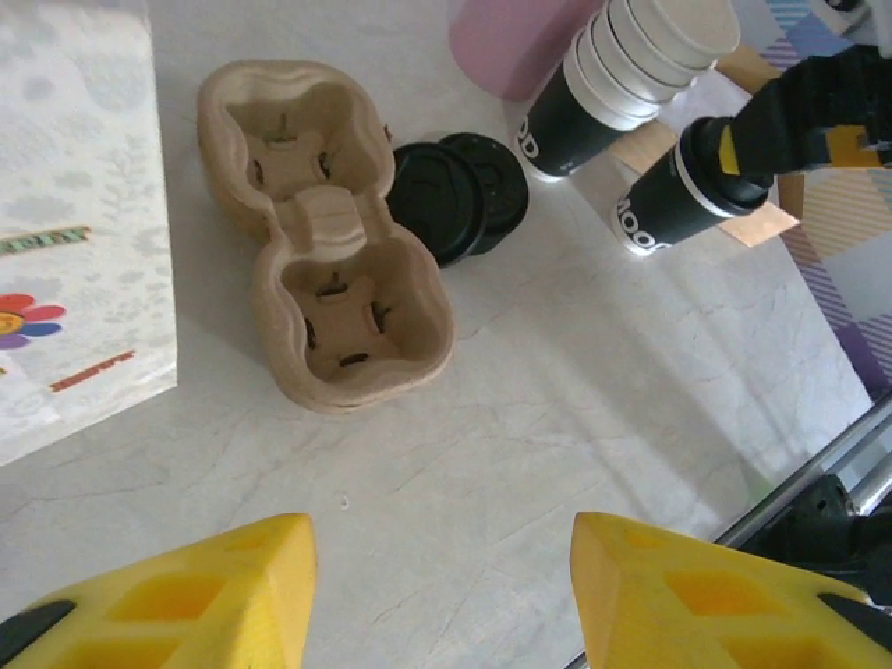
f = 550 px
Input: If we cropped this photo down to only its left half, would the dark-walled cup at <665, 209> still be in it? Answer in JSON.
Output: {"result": "no"}
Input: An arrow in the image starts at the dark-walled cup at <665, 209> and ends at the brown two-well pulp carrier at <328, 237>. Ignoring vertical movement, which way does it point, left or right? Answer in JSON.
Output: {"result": "left"}
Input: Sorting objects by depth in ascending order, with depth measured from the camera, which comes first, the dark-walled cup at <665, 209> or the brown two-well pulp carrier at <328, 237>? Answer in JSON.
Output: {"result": "the brown two-well pulp carrier"}
